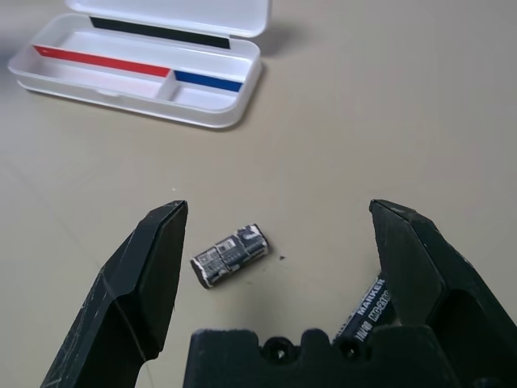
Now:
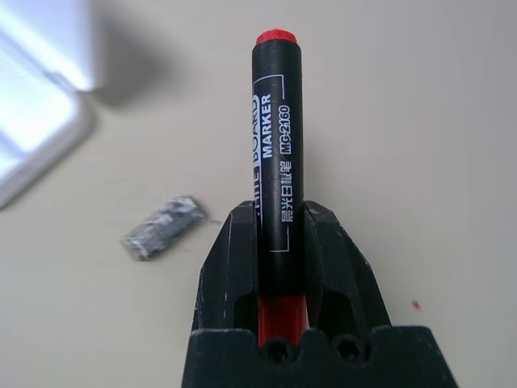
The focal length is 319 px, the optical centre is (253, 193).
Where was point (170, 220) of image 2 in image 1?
[233, 245]
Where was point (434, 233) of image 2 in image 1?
out of view
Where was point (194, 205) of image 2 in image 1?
[259, 234]
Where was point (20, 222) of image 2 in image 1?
[97, 241]
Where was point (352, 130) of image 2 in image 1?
[430, 172]
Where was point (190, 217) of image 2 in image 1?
[253, 245]
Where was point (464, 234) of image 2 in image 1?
out of view
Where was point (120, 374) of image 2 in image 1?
out of view
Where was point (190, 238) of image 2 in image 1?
[252, 270]
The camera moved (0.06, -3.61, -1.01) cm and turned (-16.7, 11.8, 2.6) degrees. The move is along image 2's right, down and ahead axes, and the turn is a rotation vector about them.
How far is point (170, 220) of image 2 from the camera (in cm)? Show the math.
Match in image 1: (233, 245)
Lens distortion: small
With the camera's turn undone = (233, 245) rotated by (16.7, -11.8, -2.6) degrees = (165, 154)
Disparity in y = 154 - 220 = -66 px
Pixels from centre = 154 - 193 = -39 px
Depth = (focal length * move down - pixels from centre * move ahead) / disparity = (319 * (-3.61) - (-39) * (-1.01)) / (-66) = (-1151.59 - 39.39) / (-66) = -1190.98 / (-66) = 18.0 cm
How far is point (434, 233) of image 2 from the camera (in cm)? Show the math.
Match in image 1: out of view, so can't triangulate
Estimated depth ~ 21.3 cm
